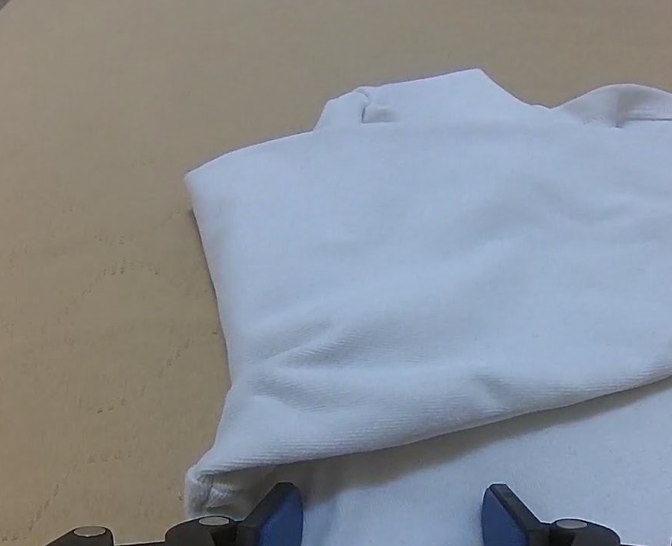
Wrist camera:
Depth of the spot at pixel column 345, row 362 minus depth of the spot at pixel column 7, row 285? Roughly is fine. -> -93mm.
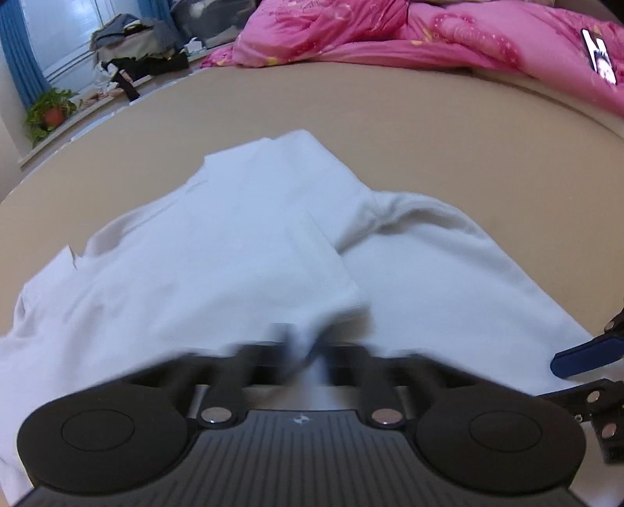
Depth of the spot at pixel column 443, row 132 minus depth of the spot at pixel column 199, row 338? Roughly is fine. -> 188mm.
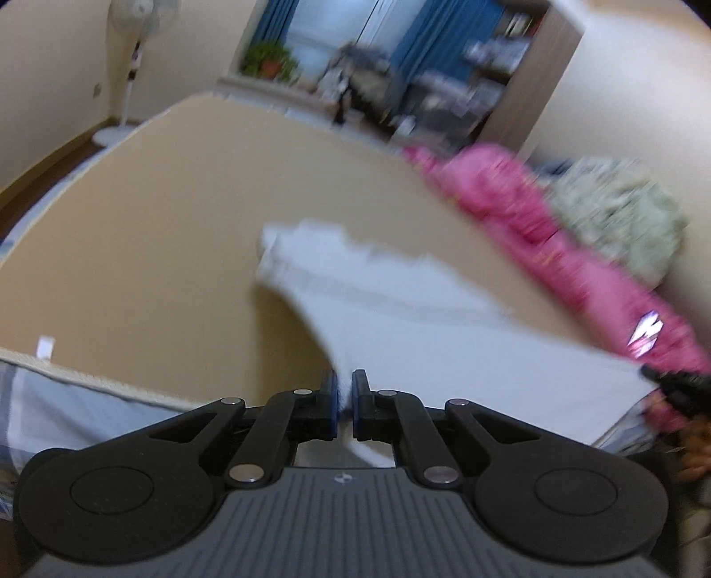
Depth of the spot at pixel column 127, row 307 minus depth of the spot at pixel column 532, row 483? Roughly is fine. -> 298mm.
